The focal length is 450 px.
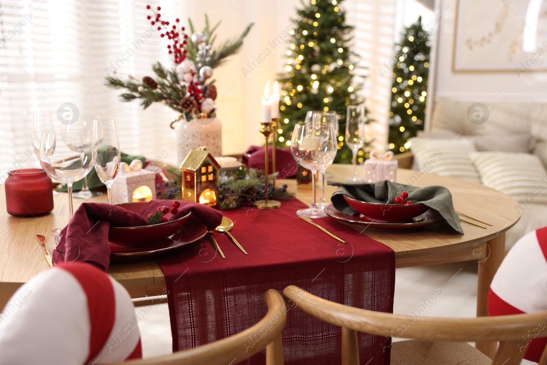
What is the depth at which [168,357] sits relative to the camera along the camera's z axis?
22.9 inches

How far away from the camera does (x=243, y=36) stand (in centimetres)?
182

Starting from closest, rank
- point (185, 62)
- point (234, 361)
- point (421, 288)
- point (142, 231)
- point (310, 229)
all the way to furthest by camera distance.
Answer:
point (234, 361)
point (142, 231)
point (310, 229)
point (185, 62)
point (421, 288)

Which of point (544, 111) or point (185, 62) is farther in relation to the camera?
point (544, 111)

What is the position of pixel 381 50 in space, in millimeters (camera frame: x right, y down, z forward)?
(1118, -1360, 4699)

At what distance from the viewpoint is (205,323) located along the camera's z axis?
0.92m

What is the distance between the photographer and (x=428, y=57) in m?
4.85

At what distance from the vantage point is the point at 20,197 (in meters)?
1.30

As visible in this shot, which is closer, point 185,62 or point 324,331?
point 324,331

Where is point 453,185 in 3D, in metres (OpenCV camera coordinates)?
(0.69, 0.01, 1.75)

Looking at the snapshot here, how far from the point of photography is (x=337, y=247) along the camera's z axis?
1036mm

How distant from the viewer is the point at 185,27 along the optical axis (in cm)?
420

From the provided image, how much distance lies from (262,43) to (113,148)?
3.75 m

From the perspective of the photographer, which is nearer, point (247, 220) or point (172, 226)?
point (172, 226)

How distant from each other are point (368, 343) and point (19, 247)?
83 centimetres

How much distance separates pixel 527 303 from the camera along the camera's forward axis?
81 cm

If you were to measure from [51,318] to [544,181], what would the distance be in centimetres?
291

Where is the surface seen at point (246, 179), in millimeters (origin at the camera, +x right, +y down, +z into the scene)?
(-88, -9, 1489)

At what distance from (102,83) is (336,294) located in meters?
3.07

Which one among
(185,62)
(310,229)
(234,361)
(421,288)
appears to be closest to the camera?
(234,361)

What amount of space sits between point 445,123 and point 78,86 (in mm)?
2852

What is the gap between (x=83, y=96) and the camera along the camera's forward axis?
346cm

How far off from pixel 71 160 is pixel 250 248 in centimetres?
51
